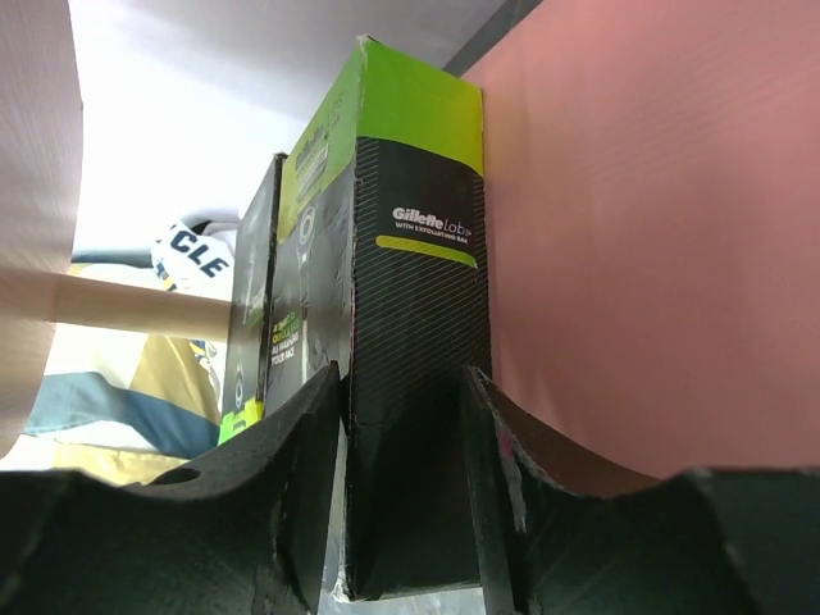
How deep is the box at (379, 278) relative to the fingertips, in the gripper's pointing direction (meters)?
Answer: about 0.024 m
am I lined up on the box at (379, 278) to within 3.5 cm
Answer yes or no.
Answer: yes
